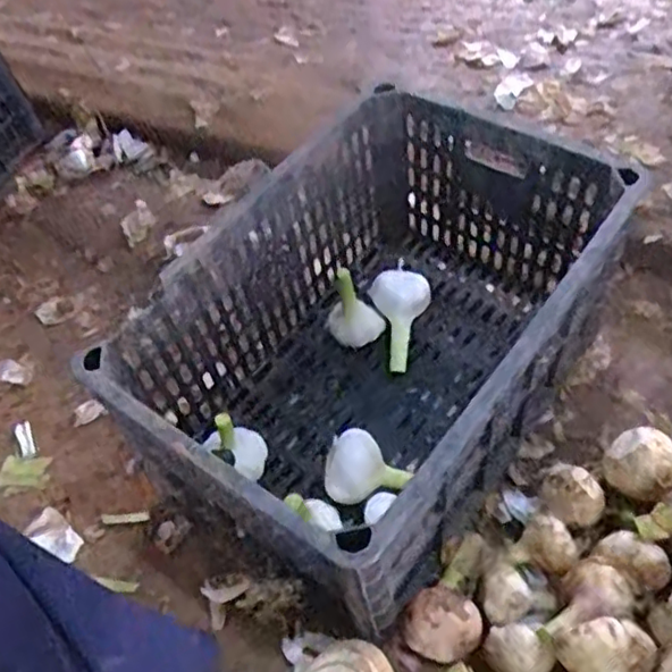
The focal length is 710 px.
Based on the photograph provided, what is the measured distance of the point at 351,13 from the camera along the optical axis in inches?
50.71

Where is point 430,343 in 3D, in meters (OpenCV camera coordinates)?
(0.105, 0.008, 0.786)

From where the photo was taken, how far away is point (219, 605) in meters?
0.637

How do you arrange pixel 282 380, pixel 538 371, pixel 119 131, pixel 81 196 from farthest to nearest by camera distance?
pixel 119 131 > pixel 81 196 > pixel 282 380 > pixel 538 371

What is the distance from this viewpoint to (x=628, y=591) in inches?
23.17

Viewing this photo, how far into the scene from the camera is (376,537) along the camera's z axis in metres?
0.458

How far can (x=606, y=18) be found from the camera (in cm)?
116.1

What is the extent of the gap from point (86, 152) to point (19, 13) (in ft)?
1.207

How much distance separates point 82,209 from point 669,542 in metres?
0.840

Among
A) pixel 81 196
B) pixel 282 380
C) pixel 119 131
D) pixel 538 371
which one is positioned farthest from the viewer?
pixel 119 131

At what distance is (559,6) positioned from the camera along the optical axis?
1.235 metres

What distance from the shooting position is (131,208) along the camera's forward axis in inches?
40.14

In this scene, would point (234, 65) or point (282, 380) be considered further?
point (234, 65)

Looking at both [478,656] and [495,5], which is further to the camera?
[495,5]

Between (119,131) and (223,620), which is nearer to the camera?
(223,620)

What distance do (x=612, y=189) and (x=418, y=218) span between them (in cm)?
27.7

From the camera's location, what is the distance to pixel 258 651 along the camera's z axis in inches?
24.64

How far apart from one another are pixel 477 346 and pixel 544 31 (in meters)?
0.654

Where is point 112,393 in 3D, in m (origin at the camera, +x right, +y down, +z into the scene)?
(-0.176, 0.045, 0.557)

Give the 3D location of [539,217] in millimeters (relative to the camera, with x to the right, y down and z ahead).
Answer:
(215, -125, 746)

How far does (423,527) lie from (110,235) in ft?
2.216

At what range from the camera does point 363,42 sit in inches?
46.05

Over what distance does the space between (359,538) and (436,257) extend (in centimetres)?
47.3
